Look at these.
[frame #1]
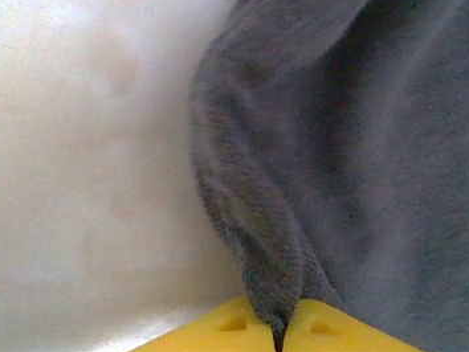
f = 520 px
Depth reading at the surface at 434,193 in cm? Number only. 11.4
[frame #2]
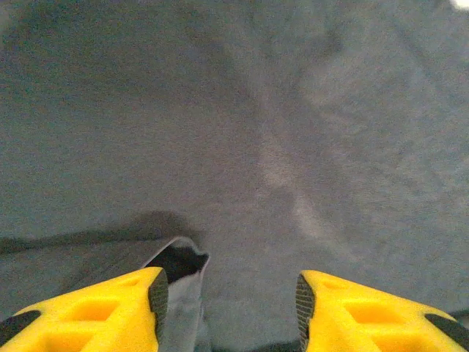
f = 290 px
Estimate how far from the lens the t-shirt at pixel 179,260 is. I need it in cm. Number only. 17.6
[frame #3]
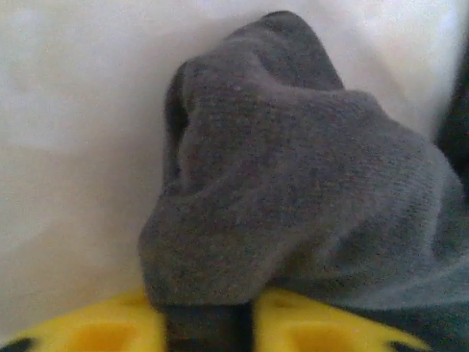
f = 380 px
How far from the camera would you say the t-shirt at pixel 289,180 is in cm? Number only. 7.0
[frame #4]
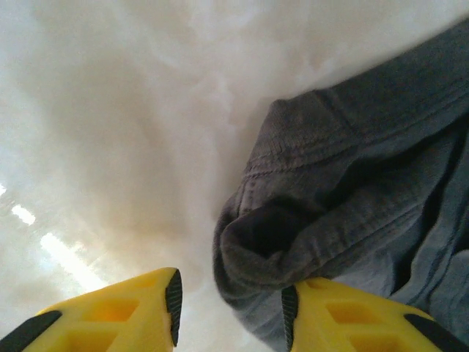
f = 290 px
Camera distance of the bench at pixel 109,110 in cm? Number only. 8.7
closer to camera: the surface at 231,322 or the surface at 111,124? surface at 111,124
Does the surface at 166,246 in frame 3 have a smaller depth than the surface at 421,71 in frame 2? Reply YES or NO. YES.
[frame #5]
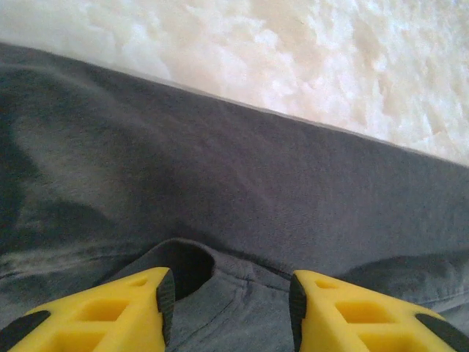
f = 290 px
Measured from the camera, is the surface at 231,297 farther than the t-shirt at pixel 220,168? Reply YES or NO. NO.
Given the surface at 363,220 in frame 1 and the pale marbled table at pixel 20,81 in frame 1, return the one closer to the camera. pale marbled table at pixel 20,81 in frame 1
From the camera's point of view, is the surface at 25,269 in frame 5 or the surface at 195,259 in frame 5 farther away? surface at 195,259 in frame 5
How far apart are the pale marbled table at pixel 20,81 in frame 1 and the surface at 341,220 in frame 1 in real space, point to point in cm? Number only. 6.5
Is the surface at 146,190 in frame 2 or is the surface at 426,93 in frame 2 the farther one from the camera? surface at 426,93 in frame 2
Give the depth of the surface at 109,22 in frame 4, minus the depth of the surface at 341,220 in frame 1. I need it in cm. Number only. -2.8
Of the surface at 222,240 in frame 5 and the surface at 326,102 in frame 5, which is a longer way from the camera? surface at 326,102 in frame 5
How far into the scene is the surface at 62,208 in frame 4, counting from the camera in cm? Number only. 9.3
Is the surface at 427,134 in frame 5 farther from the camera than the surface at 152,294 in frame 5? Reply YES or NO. YES.
